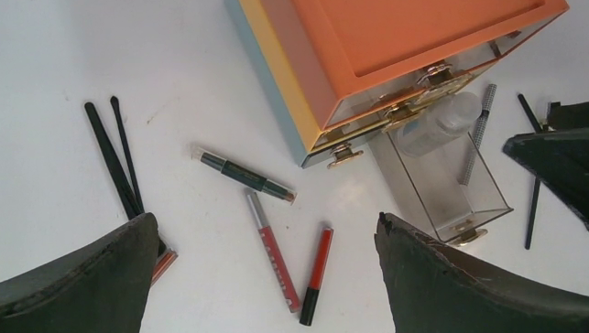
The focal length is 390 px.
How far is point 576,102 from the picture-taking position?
0.496 meters

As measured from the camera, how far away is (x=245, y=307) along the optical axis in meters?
0.410

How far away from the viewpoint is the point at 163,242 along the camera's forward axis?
1.345 ft

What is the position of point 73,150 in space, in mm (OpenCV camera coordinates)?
(-247, -18, 424)

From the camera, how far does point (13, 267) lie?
0.393 metres

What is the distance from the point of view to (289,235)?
430 millimetres

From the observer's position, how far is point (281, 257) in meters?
0.417

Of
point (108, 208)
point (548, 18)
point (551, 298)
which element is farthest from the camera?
point (108, 208)

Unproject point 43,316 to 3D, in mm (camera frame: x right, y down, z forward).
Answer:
(-48, 29, 71)

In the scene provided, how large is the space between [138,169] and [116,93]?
9.4 centimetres

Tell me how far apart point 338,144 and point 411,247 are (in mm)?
275

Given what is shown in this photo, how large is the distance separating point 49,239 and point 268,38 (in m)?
0.311

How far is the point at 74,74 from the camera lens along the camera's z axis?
1.445 feet

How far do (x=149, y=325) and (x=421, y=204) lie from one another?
0.323 meters

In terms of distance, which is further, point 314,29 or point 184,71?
point 184,71

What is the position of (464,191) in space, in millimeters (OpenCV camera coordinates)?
(193, 29, 459)

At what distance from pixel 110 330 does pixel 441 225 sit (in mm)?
408

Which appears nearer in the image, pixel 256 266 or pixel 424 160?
pixel 256 266

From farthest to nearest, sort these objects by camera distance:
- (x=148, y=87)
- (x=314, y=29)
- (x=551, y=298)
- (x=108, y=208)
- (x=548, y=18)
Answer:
1. (x=148, y=87)
2. (x=108, y=208)
3. (x=548, y=18)
4. (x=314, y=29)
5. (x=551, y=298)

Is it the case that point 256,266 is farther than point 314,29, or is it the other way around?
point 256,266

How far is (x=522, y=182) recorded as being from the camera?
469 mm

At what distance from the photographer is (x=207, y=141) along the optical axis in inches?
17.37

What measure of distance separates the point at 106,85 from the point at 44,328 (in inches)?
16.78
